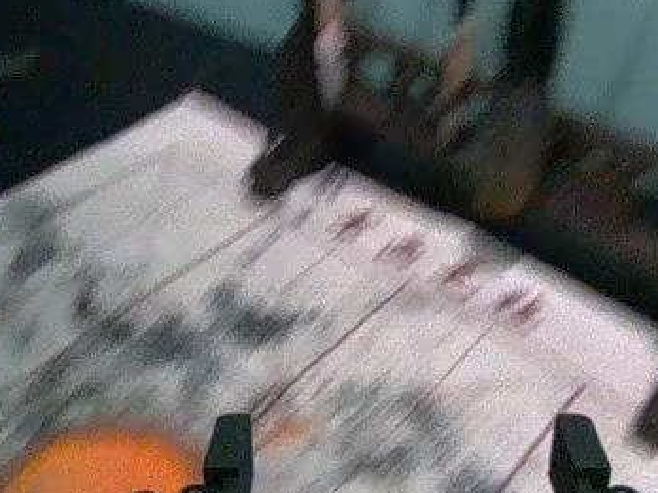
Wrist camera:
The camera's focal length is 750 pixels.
<question>How do the spot at column 210, row 110 and the spot at column 415, row 201 compare, which is closer to the camera?</question>
<answer>The spot at column 415, row 201</answer>
<question>Checking: how far is the spot at column 210, row 110 from the spot at column 390, row 144 (m)?</question>
<answer>0.133 m</answer>
<question>What depth does the camera see the spot at column 290, row 335 at (m)?</question>
<answer>0.364 m</answer>
<question>From where this photo was taken, how far away is the spot at column 583, row 380 (m)?</question>
<answer>0.333 m</answer>
<question>The spot at column 367, row 475 nearer to the lens than the spot at column 390, row 144?</question>
<answer>Yes</answer>
<question>Quick one: depth of the spot at column 581, row 48 (m)?</question>
<answer>0.430 m</answer>
